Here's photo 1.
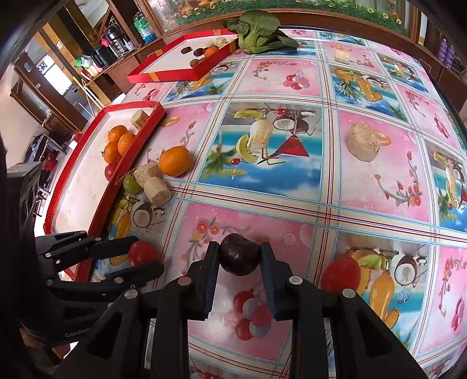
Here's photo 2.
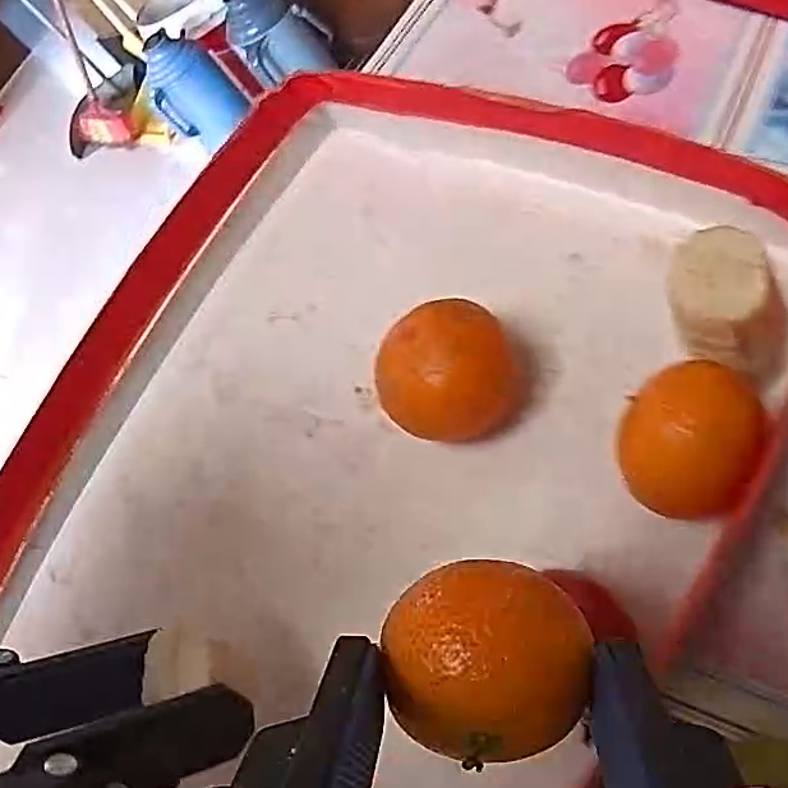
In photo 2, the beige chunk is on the right.
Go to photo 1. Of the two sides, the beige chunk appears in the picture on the left.
